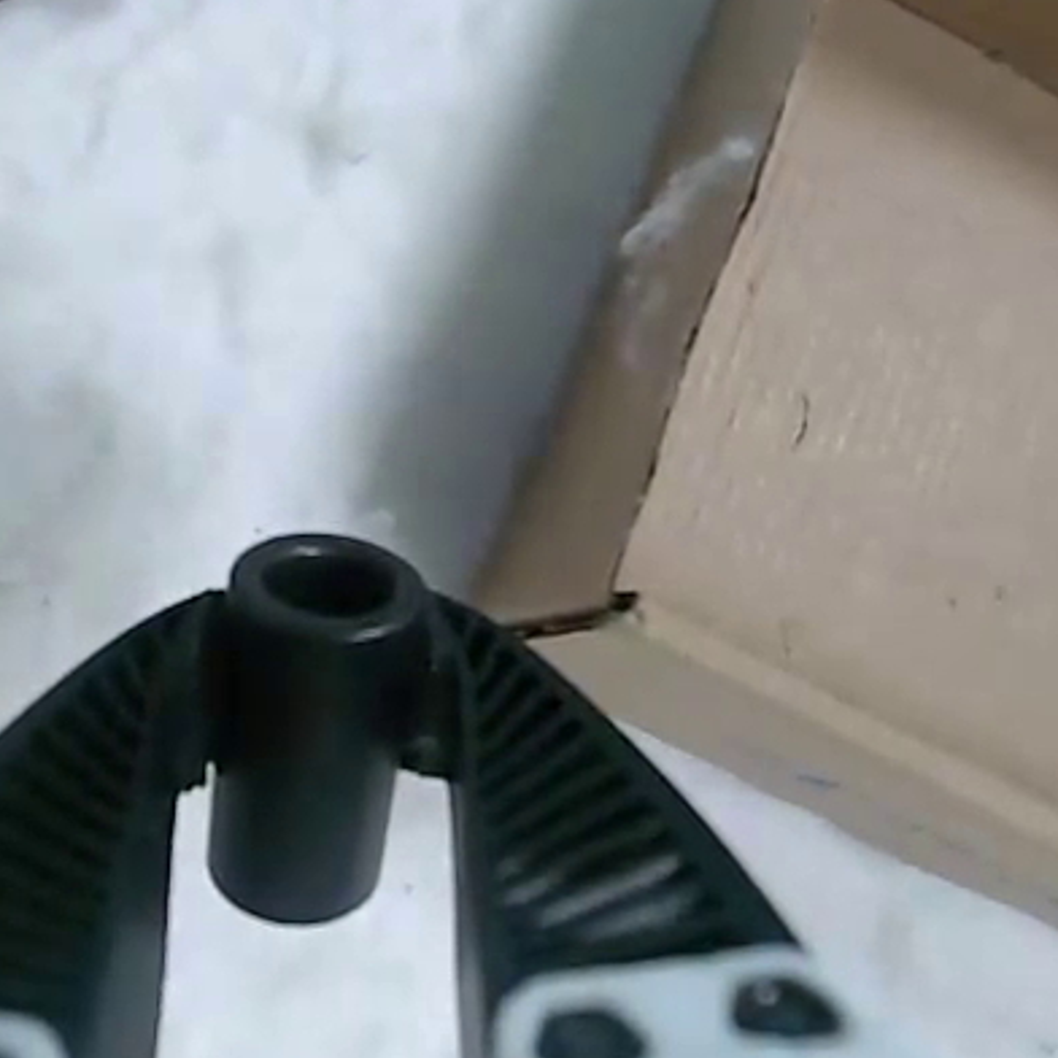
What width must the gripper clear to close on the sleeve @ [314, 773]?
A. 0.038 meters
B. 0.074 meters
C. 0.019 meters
C
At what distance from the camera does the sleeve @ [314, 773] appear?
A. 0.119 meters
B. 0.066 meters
A
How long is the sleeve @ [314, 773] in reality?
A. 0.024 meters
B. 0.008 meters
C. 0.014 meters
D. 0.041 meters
D
